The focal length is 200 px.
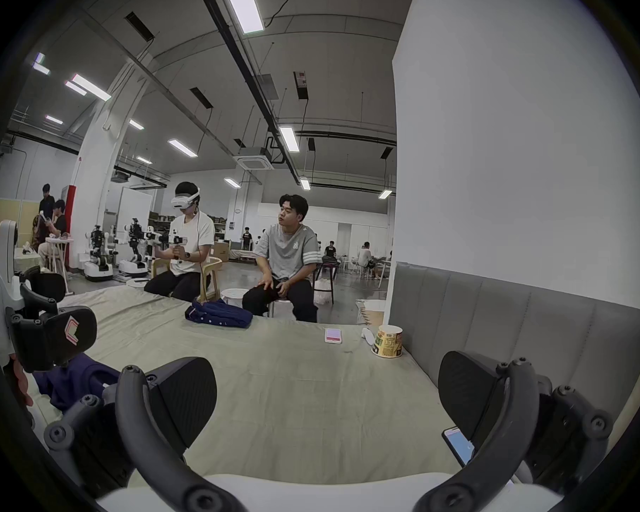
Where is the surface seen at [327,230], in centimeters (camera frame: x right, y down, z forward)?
(30.2, -106.1, 823.1)

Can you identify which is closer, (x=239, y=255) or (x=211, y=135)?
(x=211, y=135)

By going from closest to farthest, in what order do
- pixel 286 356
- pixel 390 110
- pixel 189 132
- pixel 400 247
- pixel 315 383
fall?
1. pixel 315 383
2. pixel 286 356
3. pixel 400 247
4. pixel 390 110
5. pixel 189 132

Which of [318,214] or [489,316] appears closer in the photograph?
[489,316]

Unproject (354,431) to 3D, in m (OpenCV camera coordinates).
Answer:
(0.076, 0.405, 0.342)

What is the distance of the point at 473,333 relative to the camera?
39.2cm

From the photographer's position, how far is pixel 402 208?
1307mm

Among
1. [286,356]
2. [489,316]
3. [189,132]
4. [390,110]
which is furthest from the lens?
[189,132]

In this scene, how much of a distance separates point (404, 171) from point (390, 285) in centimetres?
86.1

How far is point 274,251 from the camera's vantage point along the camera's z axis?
1576 millimetres

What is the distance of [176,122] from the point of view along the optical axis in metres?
4.684

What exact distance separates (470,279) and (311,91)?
614.2 cm

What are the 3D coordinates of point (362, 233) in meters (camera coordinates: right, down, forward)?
(1.719, -0.914, 8.094)

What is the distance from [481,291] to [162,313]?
132.0cm

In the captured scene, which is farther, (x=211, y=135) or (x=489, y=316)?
(x=211, y=135)

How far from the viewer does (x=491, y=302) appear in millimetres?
355

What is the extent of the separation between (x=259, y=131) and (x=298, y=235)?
6.795m

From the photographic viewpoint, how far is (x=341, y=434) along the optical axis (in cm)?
33.2

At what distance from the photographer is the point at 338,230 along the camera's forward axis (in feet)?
26.924

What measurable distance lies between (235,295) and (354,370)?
47.35 inches

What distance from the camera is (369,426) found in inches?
14.05

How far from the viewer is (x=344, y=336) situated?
916 mm

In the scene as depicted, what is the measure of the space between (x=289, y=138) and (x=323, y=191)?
425.9cm
